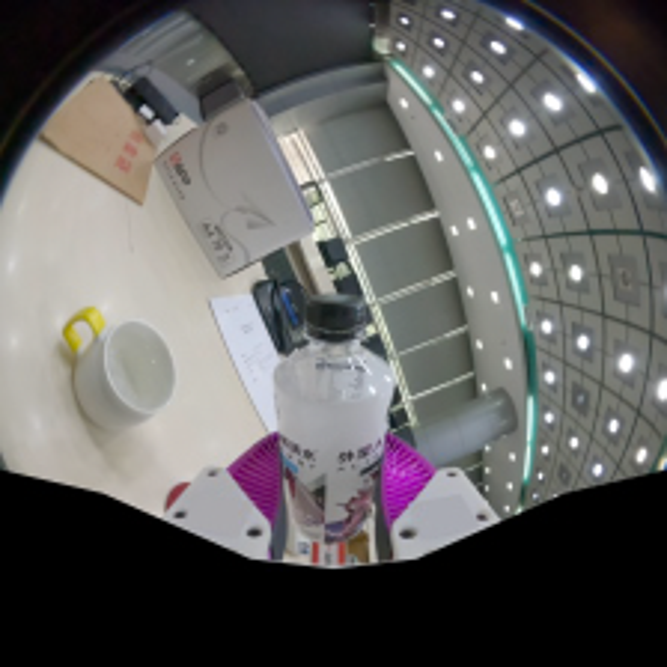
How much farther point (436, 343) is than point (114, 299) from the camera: 5.58 metres.
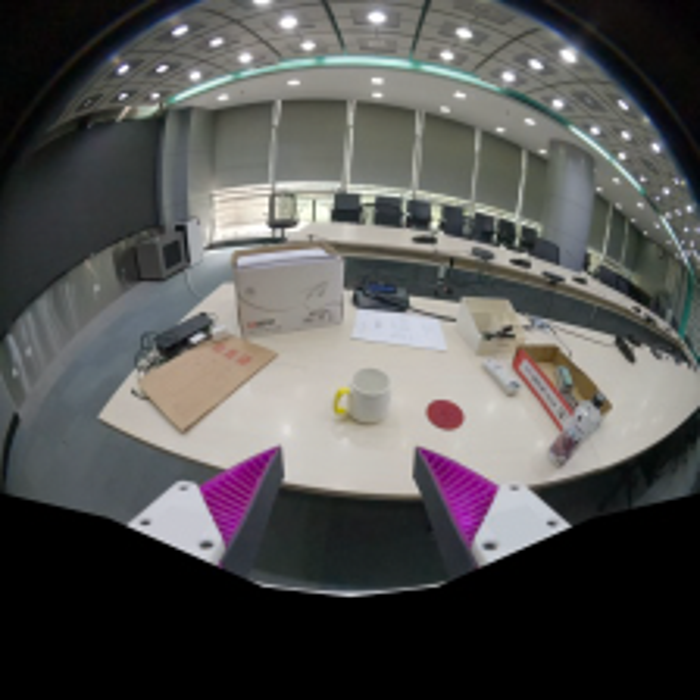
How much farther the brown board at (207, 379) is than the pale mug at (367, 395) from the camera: 0.11 metres.
